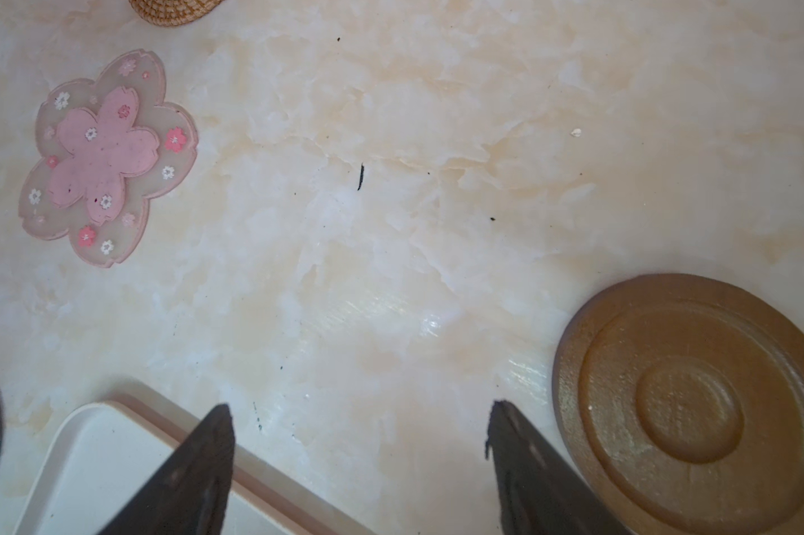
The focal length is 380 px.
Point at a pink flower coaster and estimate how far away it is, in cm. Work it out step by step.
Position in the image: (116, 140)
Opposite edges: (43, 239), (163, 71)
Apparent span = sqrt((163 - 43)^2 + (239 - 71)^2) = 206 px
Physical span ≈ 14.7 cm
Depth = focal length * physical span / apparent span = 380 * 14.7 / 206 = 27.1 cm
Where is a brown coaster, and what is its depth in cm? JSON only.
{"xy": [702, 408], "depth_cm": 16.9}
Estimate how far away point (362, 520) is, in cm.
19.6
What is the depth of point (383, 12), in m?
0.255
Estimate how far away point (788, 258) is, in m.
0.179
